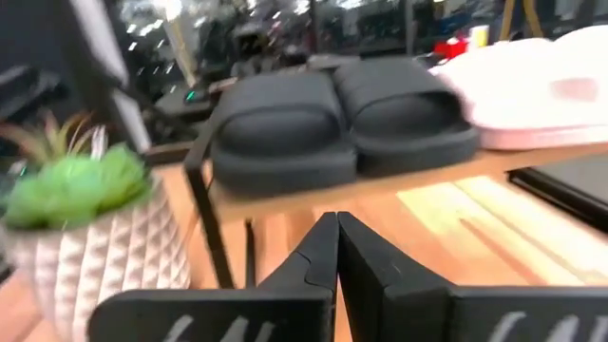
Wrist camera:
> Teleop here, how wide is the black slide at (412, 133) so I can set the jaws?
0.083 metres
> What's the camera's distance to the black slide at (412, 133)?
0.219 metres
